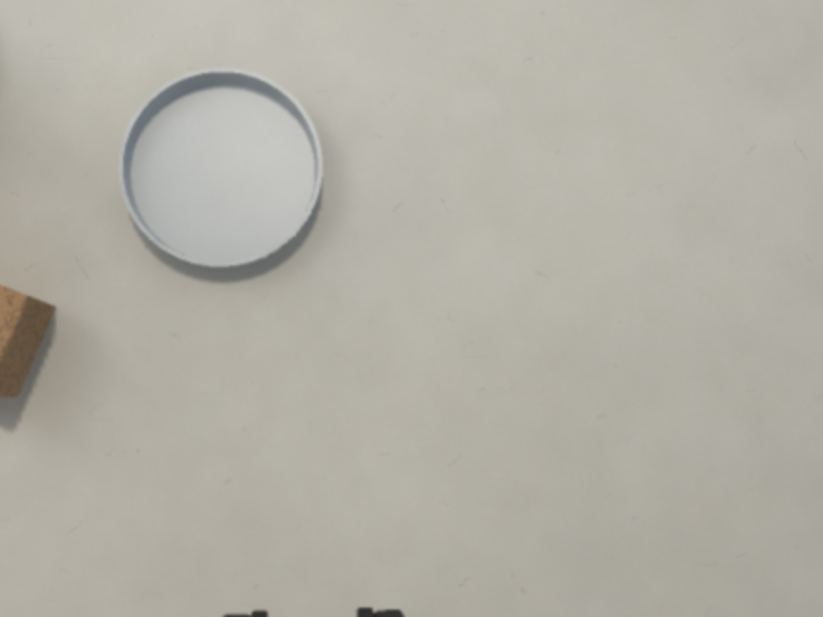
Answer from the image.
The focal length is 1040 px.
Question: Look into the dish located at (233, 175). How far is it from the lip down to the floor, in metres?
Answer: 0.012

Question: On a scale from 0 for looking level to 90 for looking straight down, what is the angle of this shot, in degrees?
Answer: 82

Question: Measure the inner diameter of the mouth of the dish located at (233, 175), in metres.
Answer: 0.079

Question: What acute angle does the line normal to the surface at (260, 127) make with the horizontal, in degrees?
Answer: 90

